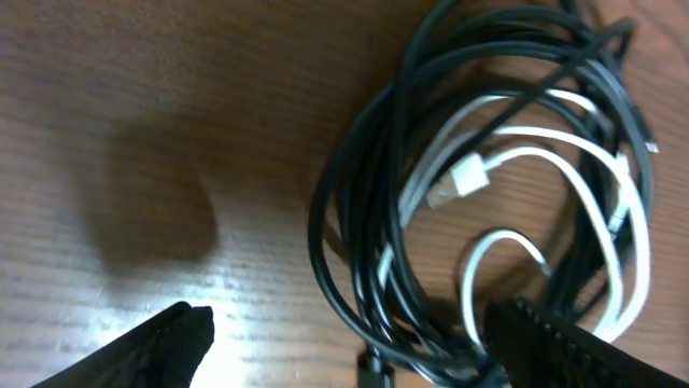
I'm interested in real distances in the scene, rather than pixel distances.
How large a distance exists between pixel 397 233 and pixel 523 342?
0.165ft

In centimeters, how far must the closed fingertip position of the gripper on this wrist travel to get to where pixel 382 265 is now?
3.1

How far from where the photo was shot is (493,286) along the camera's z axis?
6.26 inches

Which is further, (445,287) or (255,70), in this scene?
(445,287)

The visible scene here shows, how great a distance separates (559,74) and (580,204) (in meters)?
0.068

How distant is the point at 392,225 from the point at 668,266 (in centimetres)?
19.6

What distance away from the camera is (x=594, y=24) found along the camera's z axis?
14.7 cm

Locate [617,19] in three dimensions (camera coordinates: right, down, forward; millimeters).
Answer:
(118, -76, 151)

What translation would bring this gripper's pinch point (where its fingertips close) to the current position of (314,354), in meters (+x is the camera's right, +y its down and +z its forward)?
(-0.011, 0.028, 0.039)

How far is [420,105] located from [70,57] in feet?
0.345

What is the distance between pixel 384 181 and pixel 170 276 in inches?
2.96

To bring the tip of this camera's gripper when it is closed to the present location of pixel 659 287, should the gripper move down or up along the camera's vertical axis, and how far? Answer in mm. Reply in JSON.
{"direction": "down", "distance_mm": 21}

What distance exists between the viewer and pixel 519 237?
0.156 m

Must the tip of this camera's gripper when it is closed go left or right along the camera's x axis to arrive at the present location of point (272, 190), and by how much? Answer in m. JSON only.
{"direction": "left", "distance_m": 0.024}

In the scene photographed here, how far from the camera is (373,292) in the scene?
0.121 m

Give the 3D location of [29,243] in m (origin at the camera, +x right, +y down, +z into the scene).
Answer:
(-0.088, 0.013, 0.096)

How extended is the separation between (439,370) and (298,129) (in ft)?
0.331

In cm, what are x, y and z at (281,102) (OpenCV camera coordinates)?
(-2.1, -2.9, 11.1)

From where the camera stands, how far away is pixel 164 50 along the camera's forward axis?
0.097 m

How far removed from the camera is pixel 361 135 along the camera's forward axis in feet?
0.375

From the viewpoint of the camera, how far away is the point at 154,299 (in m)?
0.110

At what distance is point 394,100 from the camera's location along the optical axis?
0.113 m

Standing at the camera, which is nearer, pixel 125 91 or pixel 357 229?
pixel 125 91

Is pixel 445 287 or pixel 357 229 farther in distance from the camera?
pixel 445 287

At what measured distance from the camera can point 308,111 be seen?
0.115 meters

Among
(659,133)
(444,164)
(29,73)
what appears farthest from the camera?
(659,133)

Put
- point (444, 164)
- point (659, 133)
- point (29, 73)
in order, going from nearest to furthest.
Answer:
point (29, 73) → point (444, 164) → point (659, 133)
